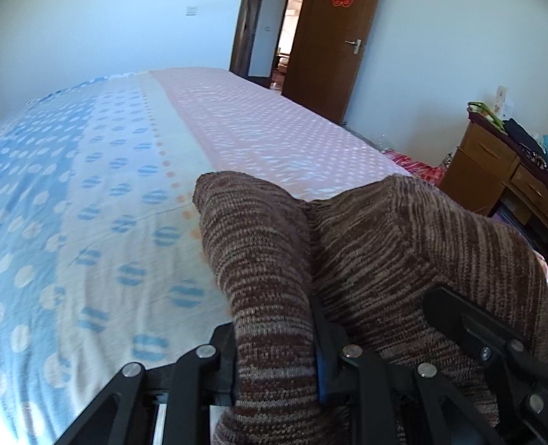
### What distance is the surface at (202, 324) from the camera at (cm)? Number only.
17

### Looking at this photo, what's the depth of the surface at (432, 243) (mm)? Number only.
97

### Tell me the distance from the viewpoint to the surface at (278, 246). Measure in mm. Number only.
107

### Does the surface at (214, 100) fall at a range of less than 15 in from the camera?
Nope.

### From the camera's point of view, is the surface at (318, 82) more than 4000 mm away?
Nope.

